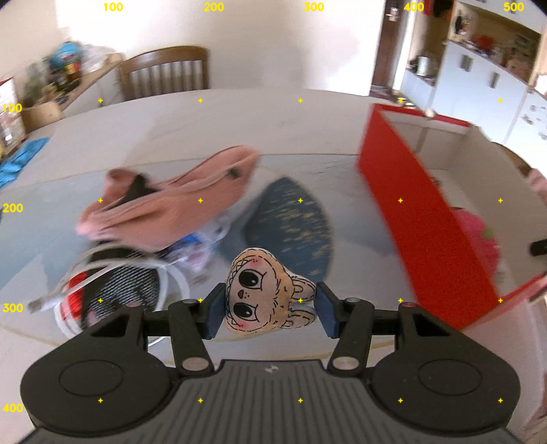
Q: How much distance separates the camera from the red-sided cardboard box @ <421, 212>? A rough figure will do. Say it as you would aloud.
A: Two hundred twenty-five millimetres
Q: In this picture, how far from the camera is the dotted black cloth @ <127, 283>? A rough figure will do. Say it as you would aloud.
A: Two hundred six millimetres
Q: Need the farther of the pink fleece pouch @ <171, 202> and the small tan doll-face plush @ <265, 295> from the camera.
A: The pink fleece pouch
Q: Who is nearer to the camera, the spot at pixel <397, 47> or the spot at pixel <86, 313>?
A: The spot at pixel <86, 313>
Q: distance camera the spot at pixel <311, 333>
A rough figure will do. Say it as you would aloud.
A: Two hundred twenty-two millimetres
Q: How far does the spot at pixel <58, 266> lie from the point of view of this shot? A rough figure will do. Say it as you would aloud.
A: Two hundred fifty-one millimetres
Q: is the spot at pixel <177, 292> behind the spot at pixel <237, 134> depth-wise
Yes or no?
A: No
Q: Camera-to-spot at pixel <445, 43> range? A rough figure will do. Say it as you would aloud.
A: One thousand five hundred four millimetres
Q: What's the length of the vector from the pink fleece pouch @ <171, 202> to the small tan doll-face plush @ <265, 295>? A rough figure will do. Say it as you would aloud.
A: One hundred eight millimetres
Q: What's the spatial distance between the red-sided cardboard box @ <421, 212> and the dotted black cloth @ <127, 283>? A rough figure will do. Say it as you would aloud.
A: Two hundred ninety-one millimetres
